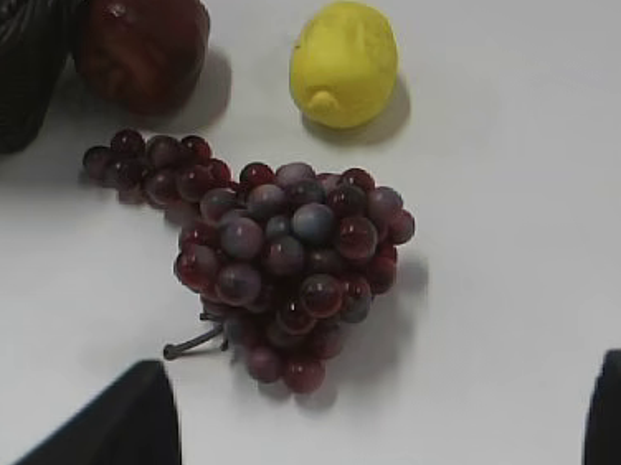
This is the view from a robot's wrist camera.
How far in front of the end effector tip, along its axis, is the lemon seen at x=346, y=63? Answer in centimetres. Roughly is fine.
35

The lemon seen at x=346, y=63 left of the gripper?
Yes.

